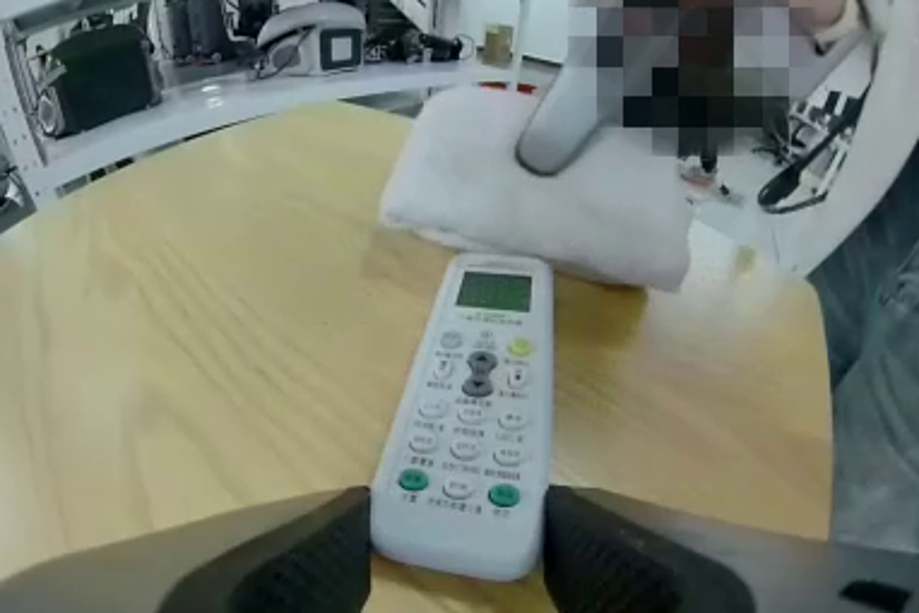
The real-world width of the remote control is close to forty-six millimetres.
